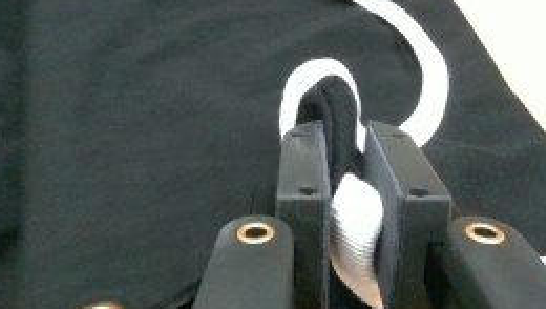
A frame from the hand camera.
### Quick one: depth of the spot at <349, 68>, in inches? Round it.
8 inches

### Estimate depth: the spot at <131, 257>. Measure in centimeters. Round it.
14 centimeters

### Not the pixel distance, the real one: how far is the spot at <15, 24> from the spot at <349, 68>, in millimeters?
166 millimeters

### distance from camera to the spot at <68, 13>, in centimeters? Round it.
23 centimeters

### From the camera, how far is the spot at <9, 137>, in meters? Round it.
0.19 meters

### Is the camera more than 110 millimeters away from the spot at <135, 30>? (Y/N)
Y

